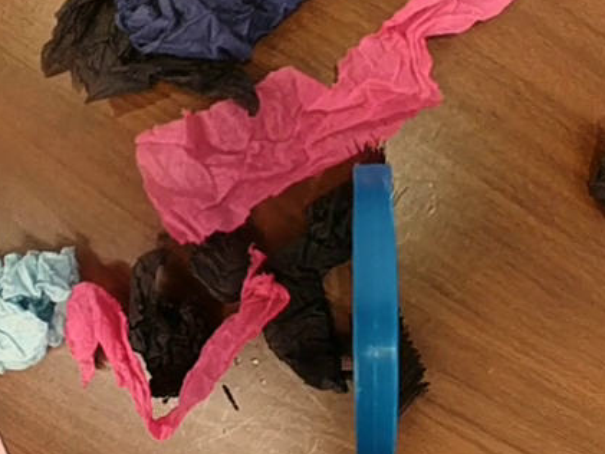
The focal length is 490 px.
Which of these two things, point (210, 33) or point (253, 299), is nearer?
point (210, 33)

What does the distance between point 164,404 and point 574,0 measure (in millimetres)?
215

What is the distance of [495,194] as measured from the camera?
0.16 meters

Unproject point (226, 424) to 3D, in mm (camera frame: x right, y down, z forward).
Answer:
(-30, 73, 172)

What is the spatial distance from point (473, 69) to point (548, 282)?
3.20 inches

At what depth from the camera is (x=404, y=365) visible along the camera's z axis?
16.2 cm

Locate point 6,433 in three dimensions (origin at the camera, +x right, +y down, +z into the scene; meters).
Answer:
(-0.135, 0.087, 0.177)

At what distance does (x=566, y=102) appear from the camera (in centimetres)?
15.3

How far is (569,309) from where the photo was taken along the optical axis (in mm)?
162

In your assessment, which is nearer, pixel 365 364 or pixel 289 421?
pixel 365 364

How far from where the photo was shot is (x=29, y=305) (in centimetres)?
15.1

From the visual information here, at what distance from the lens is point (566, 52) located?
0.494ft

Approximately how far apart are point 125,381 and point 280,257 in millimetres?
68

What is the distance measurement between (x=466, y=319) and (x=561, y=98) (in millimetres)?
87

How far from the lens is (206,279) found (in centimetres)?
16.2

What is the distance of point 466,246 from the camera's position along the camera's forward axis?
16.1cm

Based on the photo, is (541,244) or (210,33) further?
(541,244)
